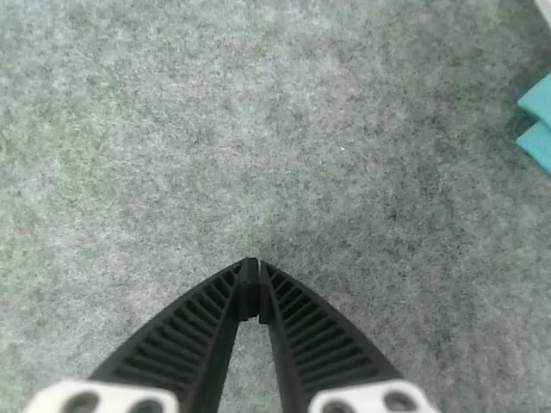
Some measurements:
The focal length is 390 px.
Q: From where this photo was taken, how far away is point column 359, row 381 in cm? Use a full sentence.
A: From the lens, point column 359, row 381 is about 7.9 cm away.
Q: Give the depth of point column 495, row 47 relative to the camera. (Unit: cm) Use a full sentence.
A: The camera depth at point column 495, row 47 is 14.4 cm.
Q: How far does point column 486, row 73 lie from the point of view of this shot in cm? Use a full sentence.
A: The distance between the lens and point column 486, row 73 is 14.3 cm.
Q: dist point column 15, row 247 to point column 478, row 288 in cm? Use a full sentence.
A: From point column 15, row 247 to point column 478, row 288 it is 16.6 cm.
